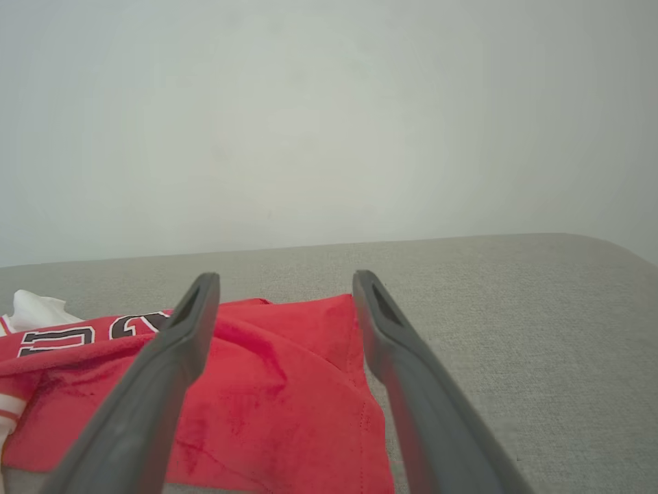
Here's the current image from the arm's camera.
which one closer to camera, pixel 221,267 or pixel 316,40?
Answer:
Pixel 221,267.
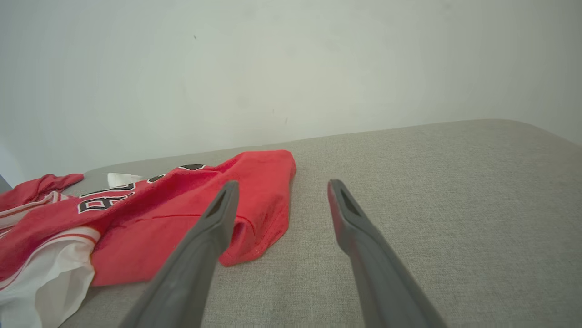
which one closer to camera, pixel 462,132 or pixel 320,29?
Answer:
Pixel 462,132.
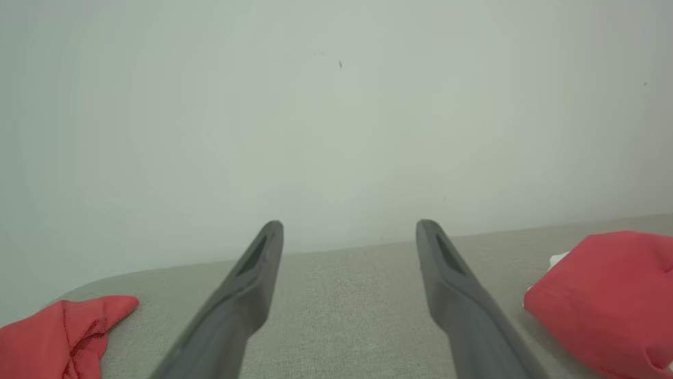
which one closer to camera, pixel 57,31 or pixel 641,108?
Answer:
Pixel 57,31.
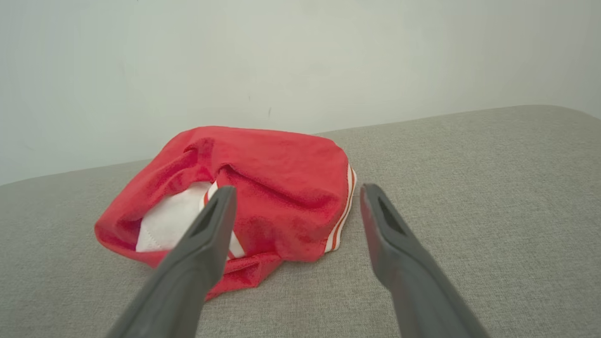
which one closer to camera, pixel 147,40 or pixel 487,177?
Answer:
Pixel 487,177.
